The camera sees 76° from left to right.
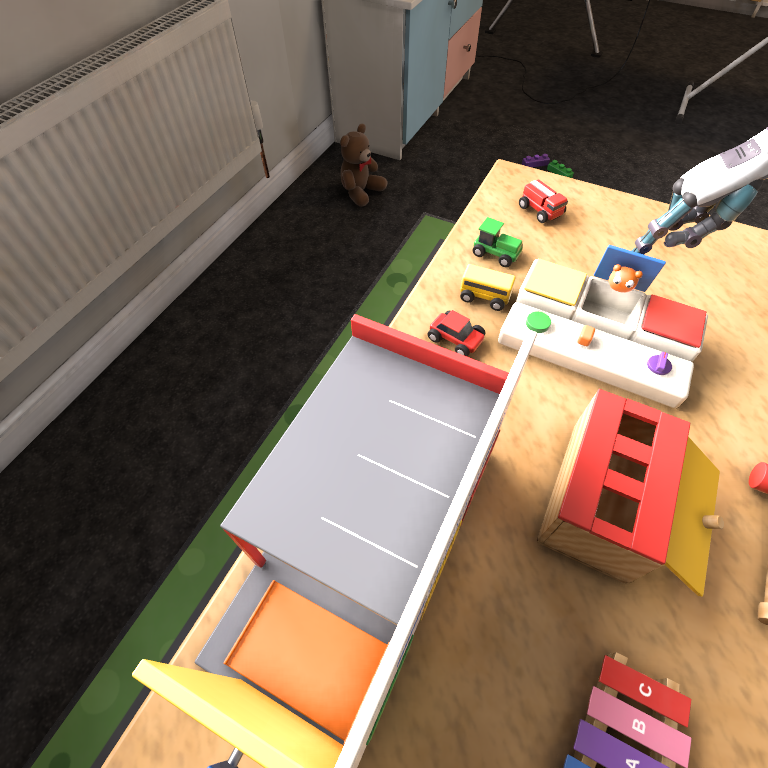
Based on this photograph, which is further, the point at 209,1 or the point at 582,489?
the point at 209,1

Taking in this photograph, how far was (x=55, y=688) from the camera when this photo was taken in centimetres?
101.2

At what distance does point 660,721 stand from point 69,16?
1.584 meters

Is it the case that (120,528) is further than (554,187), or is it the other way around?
(120,528)

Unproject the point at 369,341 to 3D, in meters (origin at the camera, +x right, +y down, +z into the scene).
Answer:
(-0.019, -0.055, 0.635)

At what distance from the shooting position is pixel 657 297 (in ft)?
2.676

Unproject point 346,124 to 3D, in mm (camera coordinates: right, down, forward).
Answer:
(-157, -1088, 2046)

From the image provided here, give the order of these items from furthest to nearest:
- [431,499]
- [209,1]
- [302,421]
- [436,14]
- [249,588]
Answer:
[436,14]
[209,1]
[249,588]
[302,421]
[431,499]

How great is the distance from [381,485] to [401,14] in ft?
5.705

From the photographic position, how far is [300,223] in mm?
1835

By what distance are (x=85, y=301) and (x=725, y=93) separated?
2.904 meters

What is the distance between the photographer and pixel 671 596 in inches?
24.37

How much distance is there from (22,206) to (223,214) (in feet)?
2.473

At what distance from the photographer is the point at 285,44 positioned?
5.460ft

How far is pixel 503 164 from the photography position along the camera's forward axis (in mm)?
1145

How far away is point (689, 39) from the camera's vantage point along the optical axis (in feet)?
8.800

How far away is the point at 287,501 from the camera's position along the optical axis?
51.8cm

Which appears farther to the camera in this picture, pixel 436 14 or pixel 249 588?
pixel 436 14

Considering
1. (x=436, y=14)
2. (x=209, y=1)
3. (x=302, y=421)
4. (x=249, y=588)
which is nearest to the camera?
(x=302, y=421)

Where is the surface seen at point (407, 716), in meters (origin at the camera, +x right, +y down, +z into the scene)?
(0.027, 0.376, 0.551)

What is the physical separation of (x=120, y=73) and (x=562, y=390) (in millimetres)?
1156

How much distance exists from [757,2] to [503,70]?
164.5 centimetres

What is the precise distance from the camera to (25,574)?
44.81 inches
